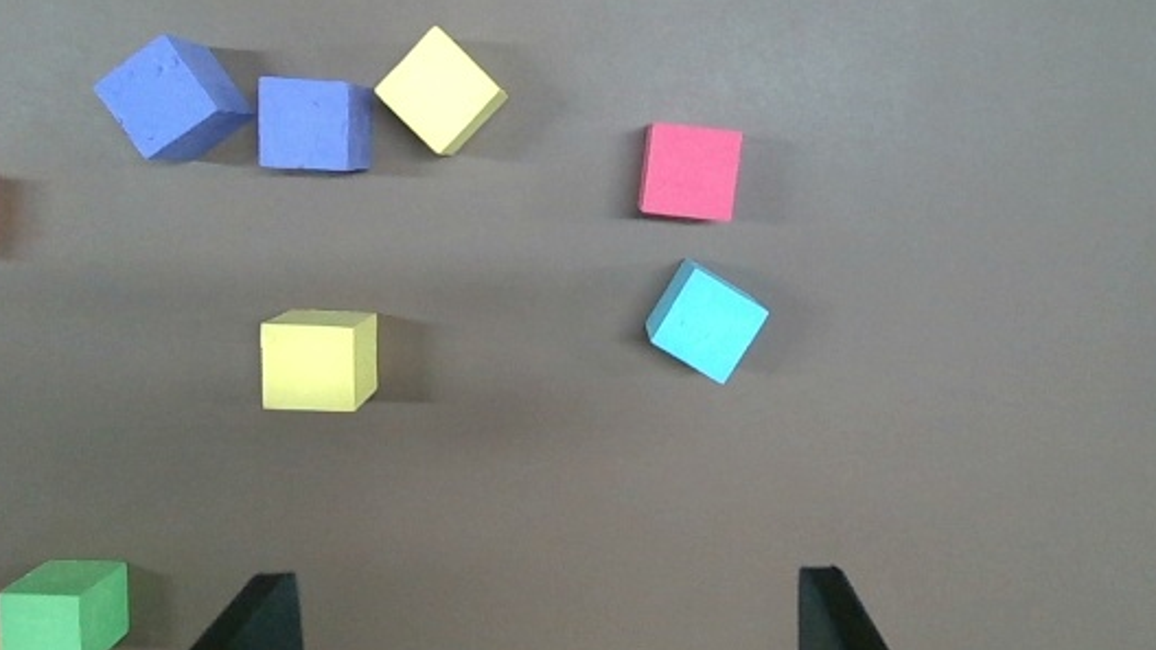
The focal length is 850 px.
What's the yellow block at pixel (438, 90)'s width? -> Approximately 6.2 cm.
How long would a straight line from the green block at pixel (64, 611) to the light blue block at pixel (701, 320) be? -> Roughly 49.5 cm.
What's the z-distance of the green block at pixel (64, 611) from the camera? -> Close to 59.5 cm.
What's the camera depth reading for the yellow block at pixel (438, 90)? -> I'd say 54.3 cm.
